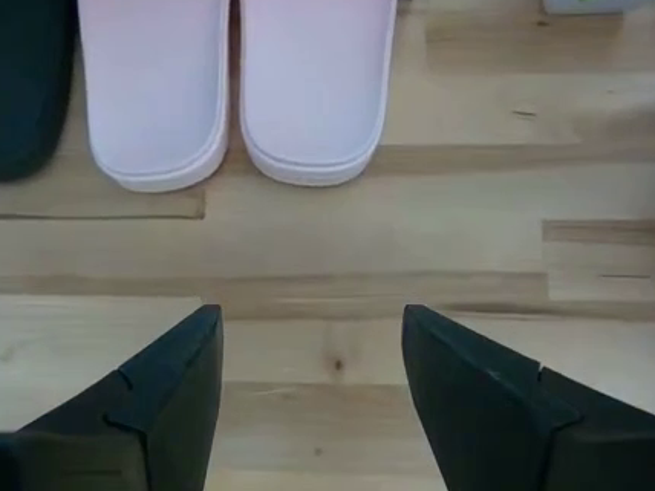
**Which is closer to the camera if you compare the surface at x=455, y=349 and the surface at x=146, y=260?**
the surface at x=455, y=349

**What's the depth to the surface at x=398, y=230?**
28.4 cm

**More than 42 cm between the camera and the surface at x=498, y=42? Return a boolean.**
false

